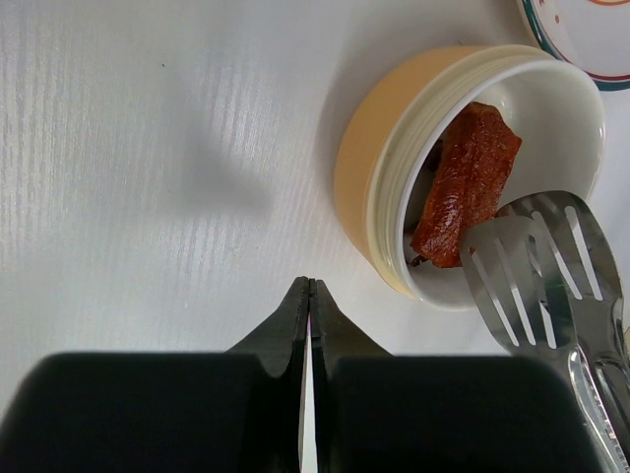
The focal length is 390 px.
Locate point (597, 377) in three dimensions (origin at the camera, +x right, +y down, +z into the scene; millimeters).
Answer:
(102, 50, 138)

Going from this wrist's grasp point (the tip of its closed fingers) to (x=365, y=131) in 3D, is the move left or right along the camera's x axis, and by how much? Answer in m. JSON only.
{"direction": "right", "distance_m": 0.022}

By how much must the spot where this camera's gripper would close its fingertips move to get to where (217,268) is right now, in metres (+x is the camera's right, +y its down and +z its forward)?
(-0.045, -0.006, 0.033)

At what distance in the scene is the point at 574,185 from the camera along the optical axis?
0.180 metres

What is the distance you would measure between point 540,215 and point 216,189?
5.55 inches

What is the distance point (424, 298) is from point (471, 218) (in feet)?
0.138

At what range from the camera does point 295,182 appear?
0.178 m

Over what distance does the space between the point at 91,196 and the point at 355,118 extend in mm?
112

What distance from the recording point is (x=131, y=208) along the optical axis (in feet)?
0.509

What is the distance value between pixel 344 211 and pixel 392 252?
0.117 feet

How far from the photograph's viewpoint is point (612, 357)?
0.138m

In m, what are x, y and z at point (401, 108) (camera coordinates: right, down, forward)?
(0.031, -0.048, 0.140)

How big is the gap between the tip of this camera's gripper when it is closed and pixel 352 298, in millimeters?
81

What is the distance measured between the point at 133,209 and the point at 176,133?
0.036 m

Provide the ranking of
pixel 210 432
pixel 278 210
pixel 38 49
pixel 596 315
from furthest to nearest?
pixel 278 210 > pixel 596 315 > pixel 38 49 > pixel 210 432

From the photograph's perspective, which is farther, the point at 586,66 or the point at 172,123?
the point at 586,66

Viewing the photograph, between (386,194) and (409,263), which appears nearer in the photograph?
(386,194)

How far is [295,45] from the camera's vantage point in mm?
151

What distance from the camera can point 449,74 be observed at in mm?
135

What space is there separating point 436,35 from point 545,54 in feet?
0.162

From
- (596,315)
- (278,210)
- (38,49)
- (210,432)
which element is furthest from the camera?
(278,210)

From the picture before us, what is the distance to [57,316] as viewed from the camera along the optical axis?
16.3 cm

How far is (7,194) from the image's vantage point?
0.447 ft

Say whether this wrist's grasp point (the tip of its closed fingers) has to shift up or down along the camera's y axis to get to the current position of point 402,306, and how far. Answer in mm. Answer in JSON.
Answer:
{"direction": "down", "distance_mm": 24}

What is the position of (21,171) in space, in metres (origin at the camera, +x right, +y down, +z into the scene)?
(-0.105, -0.024, 0.135)

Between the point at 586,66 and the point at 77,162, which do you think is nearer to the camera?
the point at 77,162

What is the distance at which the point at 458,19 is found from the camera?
173mm
